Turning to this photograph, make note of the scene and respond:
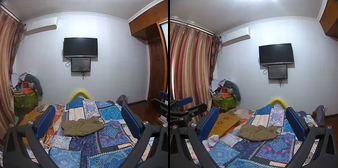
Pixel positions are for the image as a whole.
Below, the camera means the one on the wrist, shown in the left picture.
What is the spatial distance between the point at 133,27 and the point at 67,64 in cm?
207.5

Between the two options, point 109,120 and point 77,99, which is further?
point 77,99

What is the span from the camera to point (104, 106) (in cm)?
90.9

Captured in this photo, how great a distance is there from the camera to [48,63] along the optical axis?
1.59 m

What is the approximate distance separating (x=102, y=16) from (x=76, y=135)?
95.73 inches

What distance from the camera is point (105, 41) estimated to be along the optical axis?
162.5cm

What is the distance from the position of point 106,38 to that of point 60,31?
1100mm

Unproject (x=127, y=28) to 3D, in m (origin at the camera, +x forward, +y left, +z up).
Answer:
(1.609, -1.246, 1.623)

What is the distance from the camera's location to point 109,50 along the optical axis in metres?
1.67

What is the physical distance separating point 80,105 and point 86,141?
52.0 cm

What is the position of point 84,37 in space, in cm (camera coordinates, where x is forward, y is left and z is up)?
(157.1, 0.5, 106.1)

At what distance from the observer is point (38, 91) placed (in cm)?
152.1

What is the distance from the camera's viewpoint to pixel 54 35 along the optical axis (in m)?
1.50

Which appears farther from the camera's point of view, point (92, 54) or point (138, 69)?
point (138, 69)

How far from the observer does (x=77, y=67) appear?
5.224ft

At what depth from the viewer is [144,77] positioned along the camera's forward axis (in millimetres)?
1897

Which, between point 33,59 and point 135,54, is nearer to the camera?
point 33,59
